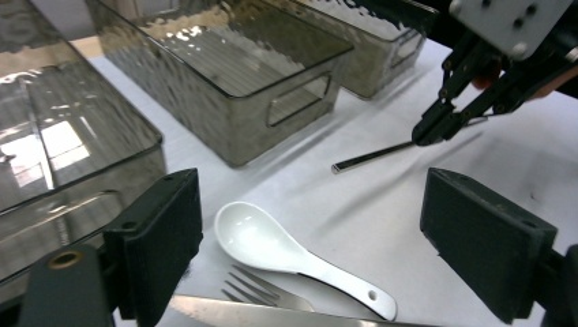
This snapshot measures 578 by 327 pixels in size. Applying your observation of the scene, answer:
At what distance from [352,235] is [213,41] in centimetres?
32.9

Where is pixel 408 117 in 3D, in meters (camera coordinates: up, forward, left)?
(0.055, 0.350, -0.141)

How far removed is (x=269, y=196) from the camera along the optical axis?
0.247 metres

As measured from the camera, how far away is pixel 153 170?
0.176 meters

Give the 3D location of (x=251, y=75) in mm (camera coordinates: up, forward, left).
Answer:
(109, 366, 46)

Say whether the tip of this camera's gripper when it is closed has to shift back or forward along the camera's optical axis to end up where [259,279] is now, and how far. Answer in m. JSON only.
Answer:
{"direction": "forward", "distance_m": 0.085}

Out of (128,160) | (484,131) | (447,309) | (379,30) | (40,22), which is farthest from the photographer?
(379,30)

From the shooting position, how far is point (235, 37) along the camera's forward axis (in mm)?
407

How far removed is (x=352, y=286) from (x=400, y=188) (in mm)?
115

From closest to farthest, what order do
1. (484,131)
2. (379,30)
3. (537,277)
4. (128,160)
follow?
1. (537,277)
2. (128,160)
3. (484,131)
4. (379,30)

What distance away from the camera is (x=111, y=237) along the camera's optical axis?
2.45 inches

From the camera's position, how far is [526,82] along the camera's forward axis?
197 mm

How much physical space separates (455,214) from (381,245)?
0.156 metres

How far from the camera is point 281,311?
0.589 ft

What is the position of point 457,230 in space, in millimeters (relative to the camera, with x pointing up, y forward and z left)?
(-19, 82, -47)

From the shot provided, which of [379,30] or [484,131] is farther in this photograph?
[379,30]

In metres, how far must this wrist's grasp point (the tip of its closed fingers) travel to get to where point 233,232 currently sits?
0.116

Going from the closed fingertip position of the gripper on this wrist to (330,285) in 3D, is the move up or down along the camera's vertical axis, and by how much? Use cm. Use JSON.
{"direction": "down", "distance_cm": 7.1}

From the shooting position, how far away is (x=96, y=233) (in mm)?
173

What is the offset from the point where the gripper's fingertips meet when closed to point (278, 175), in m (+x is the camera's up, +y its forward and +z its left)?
(-0.003, 0.151, 0.019)

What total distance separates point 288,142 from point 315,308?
0.510 feet

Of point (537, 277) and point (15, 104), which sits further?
point (15, 104)

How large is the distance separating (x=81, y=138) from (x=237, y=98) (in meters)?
0.159

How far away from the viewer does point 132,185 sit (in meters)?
0.171

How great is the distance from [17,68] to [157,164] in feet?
0.859

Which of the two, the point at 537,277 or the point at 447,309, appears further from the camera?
the point at 447,309

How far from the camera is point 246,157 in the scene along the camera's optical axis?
258mm
